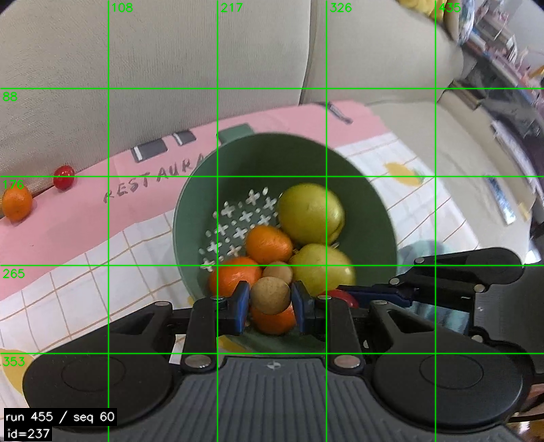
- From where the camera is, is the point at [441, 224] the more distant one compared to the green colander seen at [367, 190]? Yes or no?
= yes
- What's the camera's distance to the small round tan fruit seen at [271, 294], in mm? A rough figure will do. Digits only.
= 135
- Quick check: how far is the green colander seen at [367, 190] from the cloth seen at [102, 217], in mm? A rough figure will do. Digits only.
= 273
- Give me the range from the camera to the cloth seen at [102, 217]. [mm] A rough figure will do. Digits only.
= 219
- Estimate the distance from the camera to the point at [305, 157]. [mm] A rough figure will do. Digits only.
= 244
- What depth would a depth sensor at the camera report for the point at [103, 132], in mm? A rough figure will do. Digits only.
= 243
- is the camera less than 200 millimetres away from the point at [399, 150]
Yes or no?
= no
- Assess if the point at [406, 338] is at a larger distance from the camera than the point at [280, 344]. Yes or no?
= no
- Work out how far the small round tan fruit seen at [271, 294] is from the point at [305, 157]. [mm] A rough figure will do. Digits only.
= 155
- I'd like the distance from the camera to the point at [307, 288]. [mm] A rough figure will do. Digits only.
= 205
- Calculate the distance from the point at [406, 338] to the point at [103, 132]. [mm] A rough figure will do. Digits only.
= 339
